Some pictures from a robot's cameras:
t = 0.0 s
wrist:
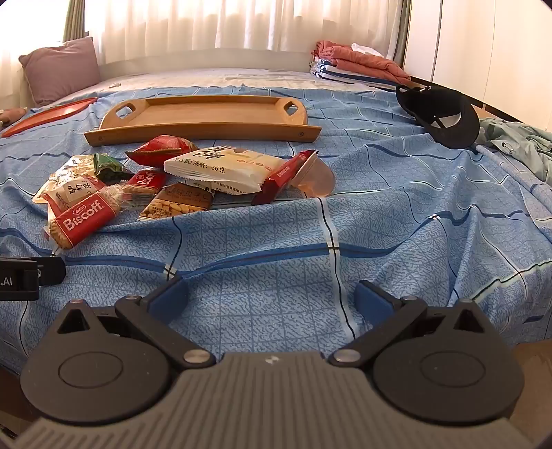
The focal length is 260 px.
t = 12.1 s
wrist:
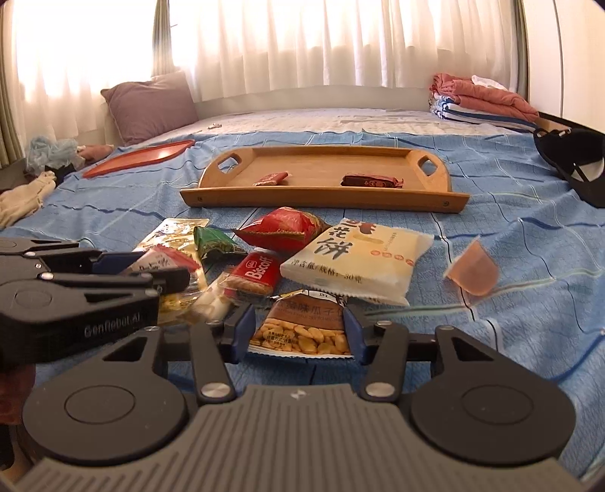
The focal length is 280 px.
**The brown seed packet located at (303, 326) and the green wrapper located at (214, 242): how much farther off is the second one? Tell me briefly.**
Approximately 4.3 in.

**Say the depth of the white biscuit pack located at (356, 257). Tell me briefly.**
Looks like 7.9 in.

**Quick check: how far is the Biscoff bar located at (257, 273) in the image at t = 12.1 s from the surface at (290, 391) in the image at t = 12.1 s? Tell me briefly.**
6.2 in or so.

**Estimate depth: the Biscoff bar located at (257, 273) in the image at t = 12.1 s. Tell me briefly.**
Approximately 8.3 in.

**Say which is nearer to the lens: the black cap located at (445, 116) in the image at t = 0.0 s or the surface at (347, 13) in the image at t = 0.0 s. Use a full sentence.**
Pretty sure it's the black cap located at (445, 116) in the image at t = 0.0 s.

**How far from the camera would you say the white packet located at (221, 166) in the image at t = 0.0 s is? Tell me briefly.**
It's roughly 8.2 in from the lens.

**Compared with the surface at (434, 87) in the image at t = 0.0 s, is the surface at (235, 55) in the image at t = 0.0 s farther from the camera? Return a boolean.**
True

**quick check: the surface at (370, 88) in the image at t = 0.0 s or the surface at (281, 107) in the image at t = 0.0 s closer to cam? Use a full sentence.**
The nearer one is the surface at (281, 107) in the image at t = 0.0 s.

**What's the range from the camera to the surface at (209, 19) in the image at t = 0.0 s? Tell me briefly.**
It's 49.8 in away.

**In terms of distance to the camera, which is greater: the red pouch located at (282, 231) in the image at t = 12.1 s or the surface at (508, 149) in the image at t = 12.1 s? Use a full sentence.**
The surface at (508, 149) in the image at t = 12.1 s sits farther back.

